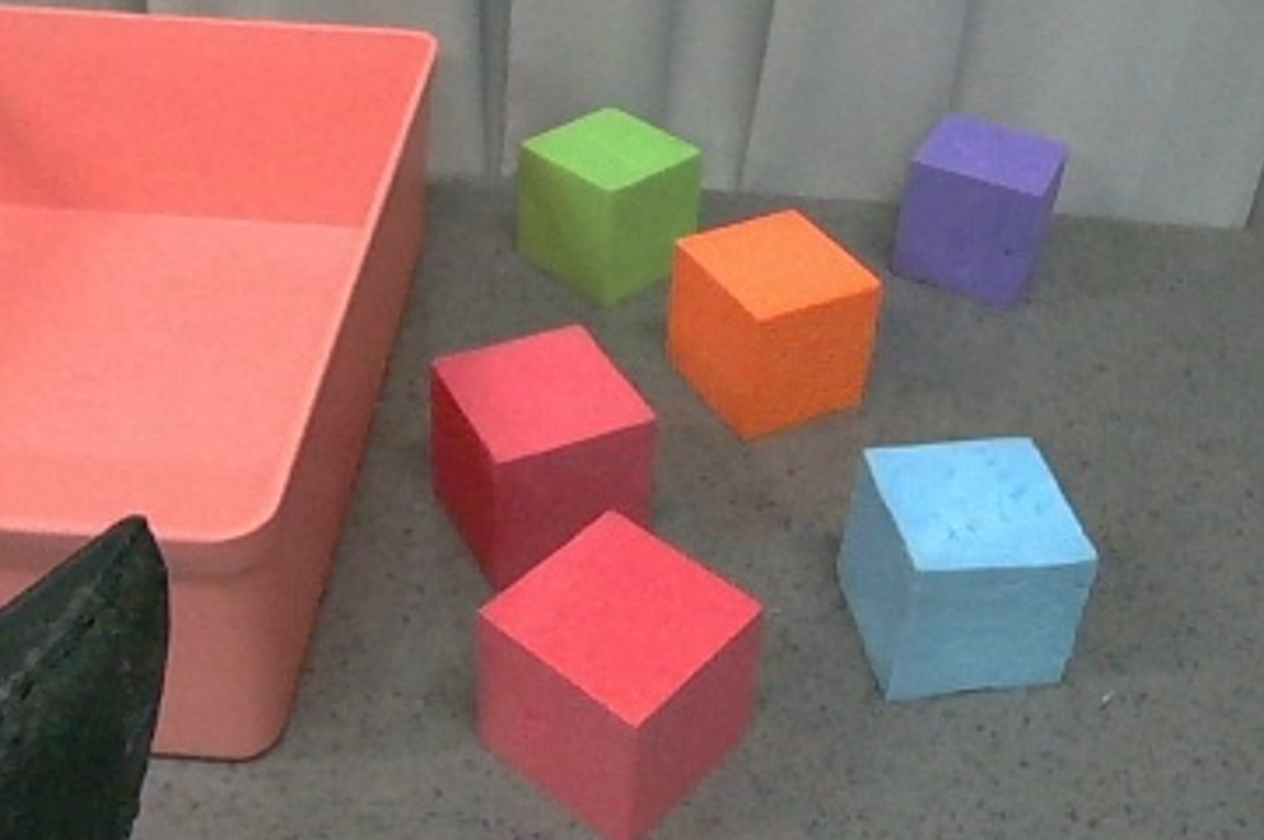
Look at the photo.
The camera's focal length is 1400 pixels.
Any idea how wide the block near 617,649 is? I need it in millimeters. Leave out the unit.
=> 83
